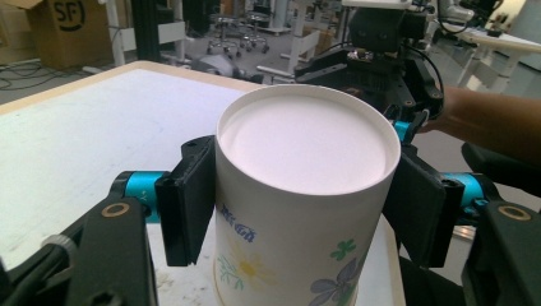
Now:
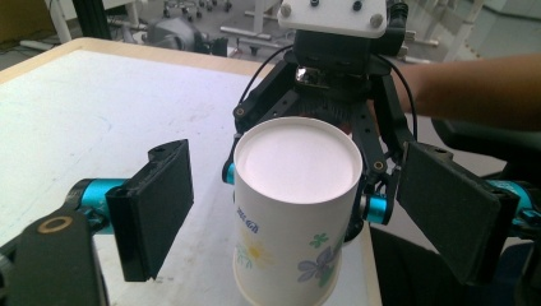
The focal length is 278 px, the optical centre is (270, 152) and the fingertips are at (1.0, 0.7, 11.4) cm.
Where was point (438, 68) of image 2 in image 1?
[474, 93]
